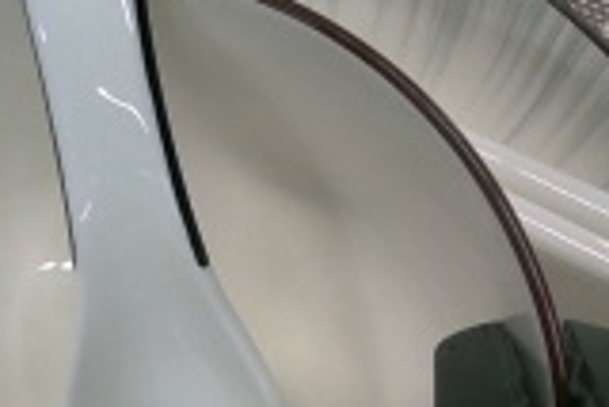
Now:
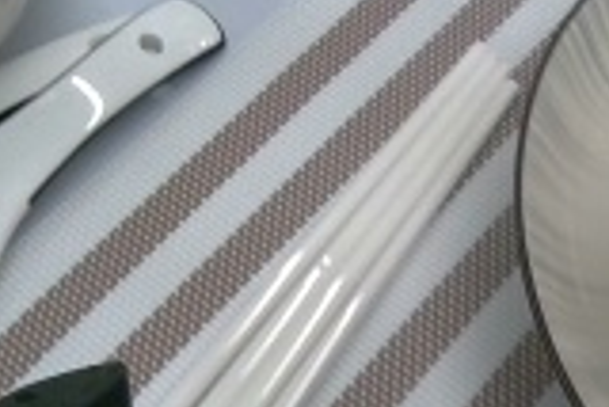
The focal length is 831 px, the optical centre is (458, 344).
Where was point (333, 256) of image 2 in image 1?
out of view
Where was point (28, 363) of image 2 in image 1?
out of view
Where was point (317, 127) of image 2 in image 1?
out of view
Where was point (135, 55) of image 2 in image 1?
out of view
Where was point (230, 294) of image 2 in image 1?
out of view
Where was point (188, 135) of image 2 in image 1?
out of view
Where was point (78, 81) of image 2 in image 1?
out of view
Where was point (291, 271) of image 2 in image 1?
out of view
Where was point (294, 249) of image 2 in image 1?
out of view
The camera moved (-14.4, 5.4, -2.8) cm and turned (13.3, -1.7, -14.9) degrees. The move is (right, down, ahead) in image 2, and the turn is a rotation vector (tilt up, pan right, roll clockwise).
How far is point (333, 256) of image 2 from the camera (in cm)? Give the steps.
Same point in image 1: out of view, so can't triangulate
Depth: about 18.6 cm
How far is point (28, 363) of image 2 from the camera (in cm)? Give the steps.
Same point in image 1: out of view, so can't triangulate
Depth: about 17.8 cm
